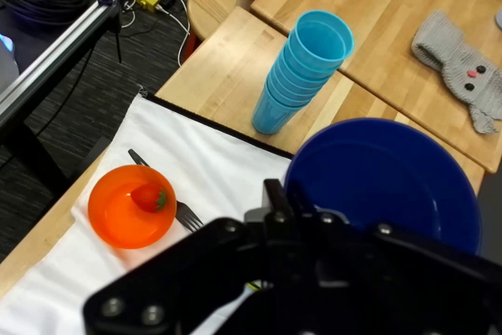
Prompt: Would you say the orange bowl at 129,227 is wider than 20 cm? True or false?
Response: False

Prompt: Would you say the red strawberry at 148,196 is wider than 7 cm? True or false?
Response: False

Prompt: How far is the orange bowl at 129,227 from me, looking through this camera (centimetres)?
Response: Roughly 49.7 cm

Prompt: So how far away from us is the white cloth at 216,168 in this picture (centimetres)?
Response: Roughly 56.3 cm

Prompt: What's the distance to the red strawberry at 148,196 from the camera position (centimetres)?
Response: Roughly 49.0 cm

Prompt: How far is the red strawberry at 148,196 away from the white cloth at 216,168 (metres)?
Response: Roughly 0.128 m

